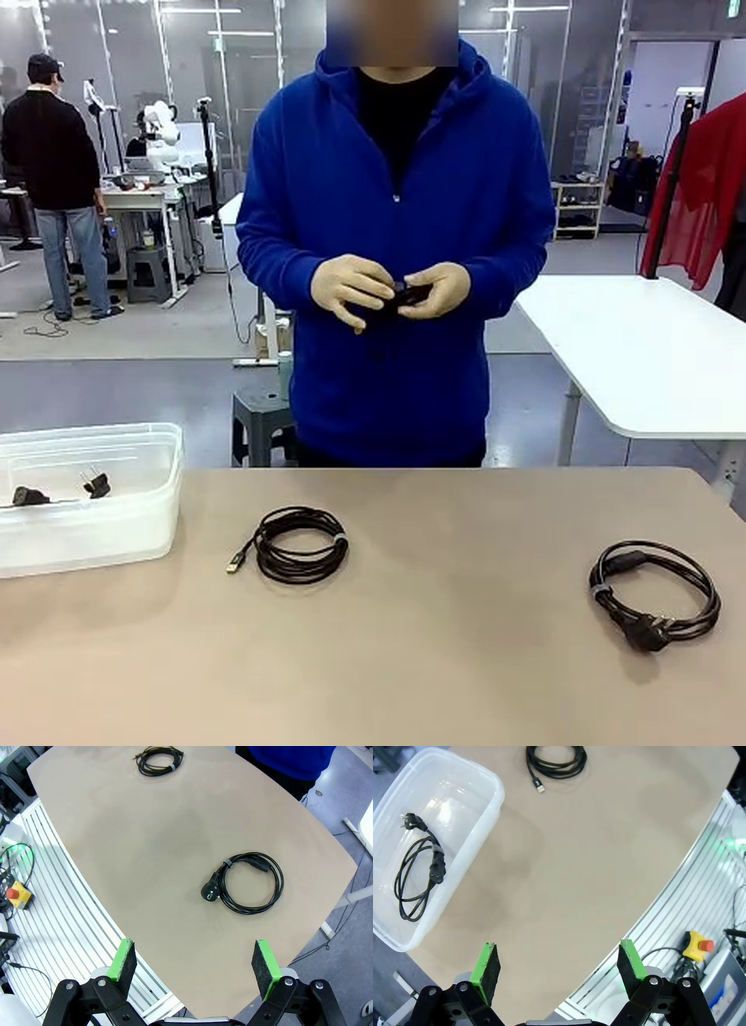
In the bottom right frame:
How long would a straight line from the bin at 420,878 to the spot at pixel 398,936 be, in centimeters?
13.2cm
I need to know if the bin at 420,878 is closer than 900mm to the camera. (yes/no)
yes
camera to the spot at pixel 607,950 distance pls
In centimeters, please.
42.6cm
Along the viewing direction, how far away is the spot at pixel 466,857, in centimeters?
32.6cm
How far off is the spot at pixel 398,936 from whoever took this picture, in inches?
11.8in
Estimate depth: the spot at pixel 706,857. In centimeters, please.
62.4cm
